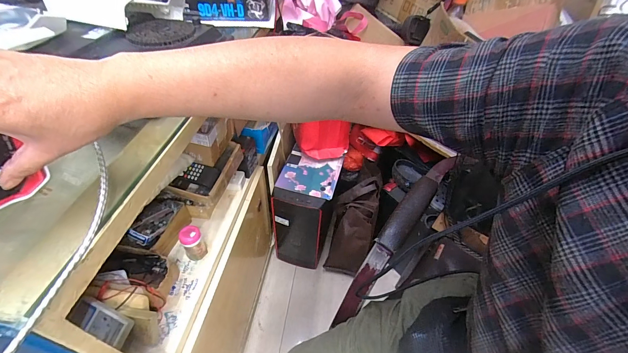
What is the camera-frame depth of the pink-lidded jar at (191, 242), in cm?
64.0
